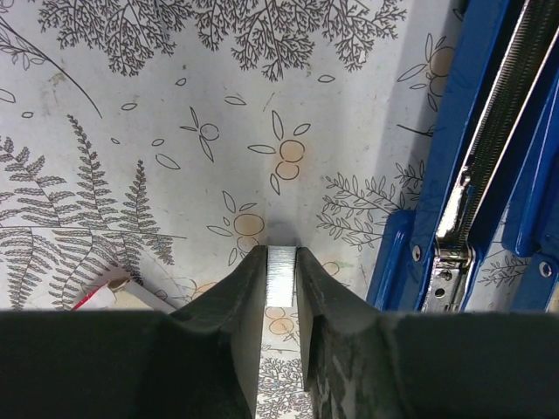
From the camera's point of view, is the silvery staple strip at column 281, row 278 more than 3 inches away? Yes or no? yes
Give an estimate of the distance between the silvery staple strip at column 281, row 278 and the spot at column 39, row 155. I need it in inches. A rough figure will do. 4
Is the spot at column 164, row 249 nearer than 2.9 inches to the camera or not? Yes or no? no
